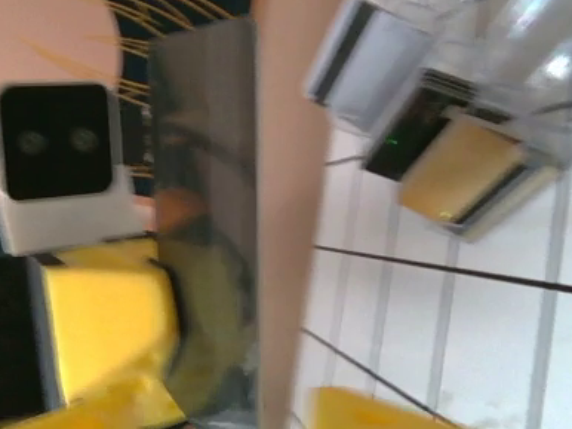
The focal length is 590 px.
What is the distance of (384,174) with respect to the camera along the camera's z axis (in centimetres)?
40.1

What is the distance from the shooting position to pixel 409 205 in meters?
0.40

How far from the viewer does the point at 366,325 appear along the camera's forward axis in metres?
0.54

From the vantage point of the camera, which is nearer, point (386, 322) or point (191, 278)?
point (191, 278)

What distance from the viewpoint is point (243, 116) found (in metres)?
0.09

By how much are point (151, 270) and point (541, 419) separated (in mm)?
266

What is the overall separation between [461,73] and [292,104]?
46.0 cm

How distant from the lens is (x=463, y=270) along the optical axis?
0.41 metres

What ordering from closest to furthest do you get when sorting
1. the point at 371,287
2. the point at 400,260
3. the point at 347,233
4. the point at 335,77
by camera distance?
the point at 335,77 < the point at 400,260 < the point at 371,287 < the point at 347,233

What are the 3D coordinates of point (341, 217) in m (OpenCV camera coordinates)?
(0.059, 0.003, 0.648)

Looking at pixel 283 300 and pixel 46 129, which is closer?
pixel 46 129

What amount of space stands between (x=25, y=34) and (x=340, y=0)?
42.1cm

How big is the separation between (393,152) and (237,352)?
0.30 metres

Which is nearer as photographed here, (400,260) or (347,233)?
(400,260)

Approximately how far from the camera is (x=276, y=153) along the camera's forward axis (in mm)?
780

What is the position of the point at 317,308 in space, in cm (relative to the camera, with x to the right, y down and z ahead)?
(3.5, 10.6, 67.8)

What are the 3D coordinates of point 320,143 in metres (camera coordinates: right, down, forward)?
(0.044, -0.093, 0.776)

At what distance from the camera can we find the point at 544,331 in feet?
1.08

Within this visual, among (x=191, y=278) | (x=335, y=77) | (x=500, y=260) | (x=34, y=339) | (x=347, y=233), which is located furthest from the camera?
(x=347, y=233)

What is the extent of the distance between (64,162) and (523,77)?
0.940 ft

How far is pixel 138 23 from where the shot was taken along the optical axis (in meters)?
0.74

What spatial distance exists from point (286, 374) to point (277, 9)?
48.6 centimetres

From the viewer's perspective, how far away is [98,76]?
2.396 feet
